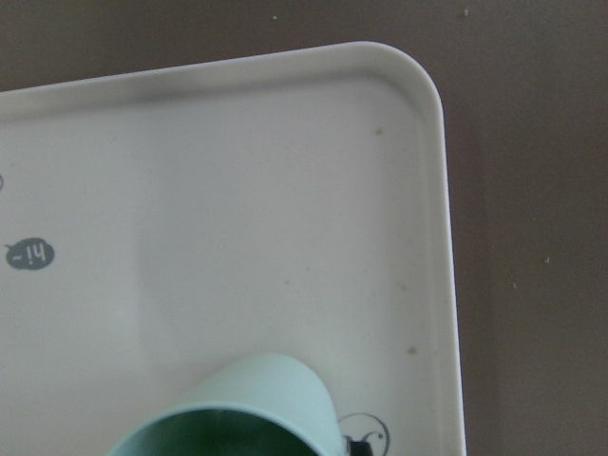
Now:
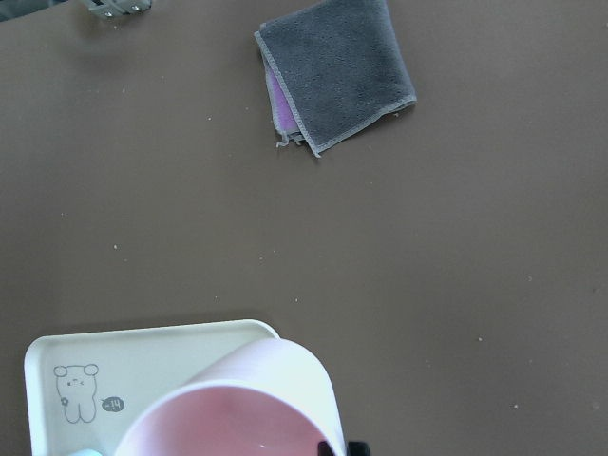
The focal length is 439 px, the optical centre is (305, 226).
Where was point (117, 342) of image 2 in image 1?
[45, 124]
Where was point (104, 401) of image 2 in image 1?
[11, 248]
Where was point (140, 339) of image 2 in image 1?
[95, 115]
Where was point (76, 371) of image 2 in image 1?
out of view
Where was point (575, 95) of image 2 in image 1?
out of view
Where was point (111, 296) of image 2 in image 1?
[37, 31]
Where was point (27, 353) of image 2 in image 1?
out of view
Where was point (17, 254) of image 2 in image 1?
out of view
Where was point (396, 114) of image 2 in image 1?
out of view
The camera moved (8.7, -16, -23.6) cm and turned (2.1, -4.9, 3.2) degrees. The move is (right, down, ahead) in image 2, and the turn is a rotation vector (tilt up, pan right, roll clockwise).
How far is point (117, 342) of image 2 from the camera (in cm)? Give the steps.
Match in image 1: (45, 124)
Lens distortion: small
Corrected for the turn = (45, 124) rotated by (-2.1, 4.9, -3.2) degrees = (90, 158)
Disparity in y = 158 − 342 = -184 px
Pixels from centre = 158 − 226 = -68 px
Depth = (focal length × move down − pixels from centre × move ahead) / disparity = (439 × (-16) − (-68) × (-23.6)) / (-184) = (-7024 − 1604.8) / (-184) = -8628.8 / (-184) = 46.9 cm
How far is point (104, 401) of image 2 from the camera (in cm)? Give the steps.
Match in image 1: (11, 248)
Lens distortion: small
Corrected for the turn = (11, 248) rotated by (-2.1, 4.9, -3.2) degrees = (64, 277)
Disparity in y = 277 − 401 = -124 px
Pixels from centre = 277 − 226 = 51 px
Depth = (focal length × move down − pixels from centre × move ahead) / disparity = (439 × (-16) − 51 × (-23.6)) / (-124) = (-7024 − (-1203.6)) / (-124) = -5820.4 / (-124) = 46.9 cm
